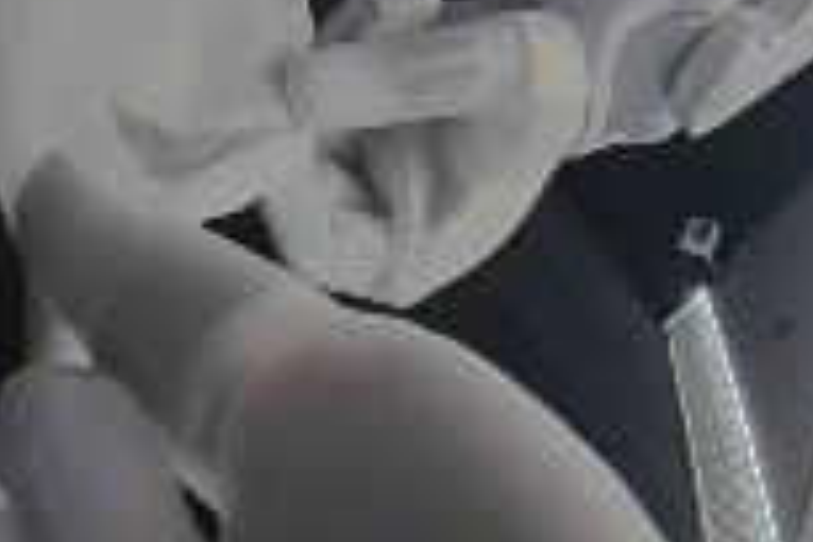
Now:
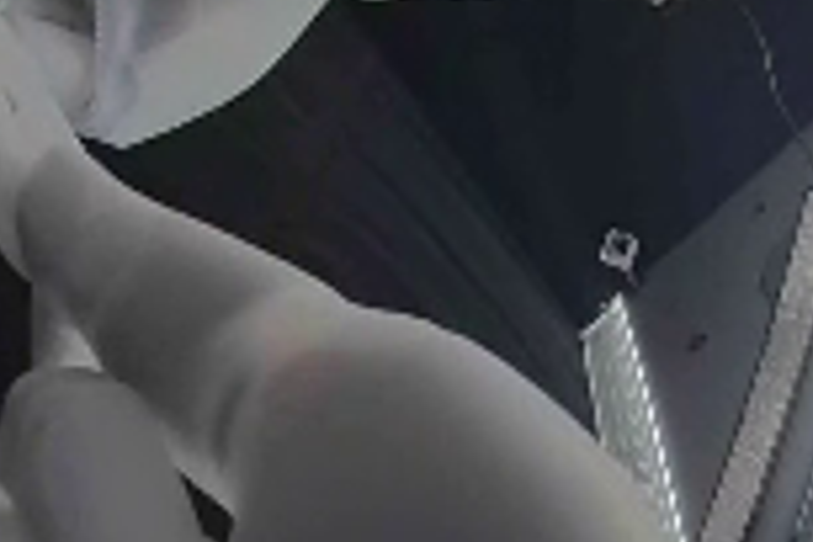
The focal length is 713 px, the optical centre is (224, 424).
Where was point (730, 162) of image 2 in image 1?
[808, 143]
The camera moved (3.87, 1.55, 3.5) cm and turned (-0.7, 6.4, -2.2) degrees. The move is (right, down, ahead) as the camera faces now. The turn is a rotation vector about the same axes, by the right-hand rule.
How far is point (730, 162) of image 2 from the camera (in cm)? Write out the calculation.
In image 1: (808, 143)
Lens distortion: too large to triangulate
Depth by eye: about 228.6 cm
